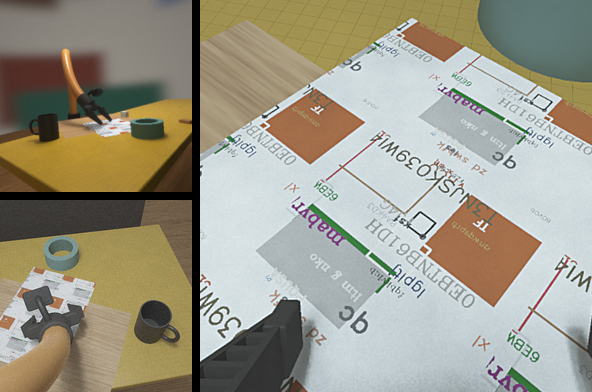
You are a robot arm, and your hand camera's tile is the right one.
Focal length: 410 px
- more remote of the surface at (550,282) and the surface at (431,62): The surface at (431,62).
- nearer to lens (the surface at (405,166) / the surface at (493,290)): The surface at (493,290).
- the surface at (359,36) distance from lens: 24.1 centimetres.
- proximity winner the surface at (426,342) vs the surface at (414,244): The surface at (426,342).
